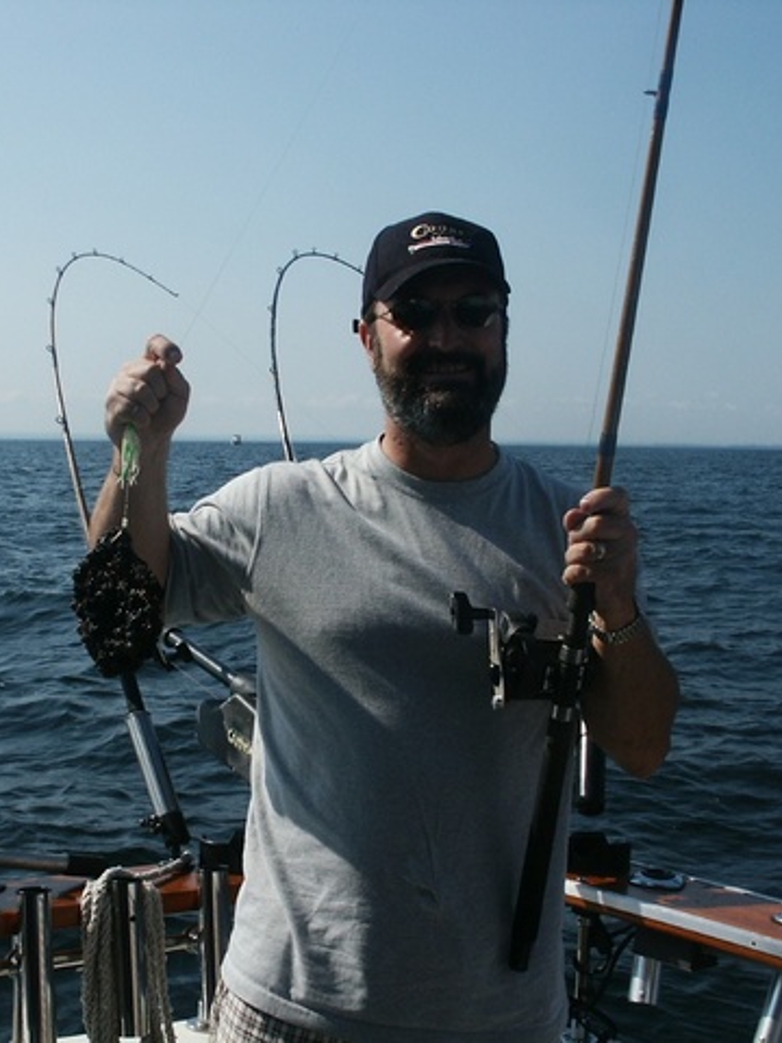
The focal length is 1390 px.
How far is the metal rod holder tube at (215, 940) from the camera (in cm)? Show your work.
Edges: (211, 868), (211, 1032)
Real span ≈ 38.8 cm
Span in pixels = 1032 - 868 = 164 px
Distance = focal length × real span / span in pixels = 1390 × 38.8 / 164 = 328.9 cm
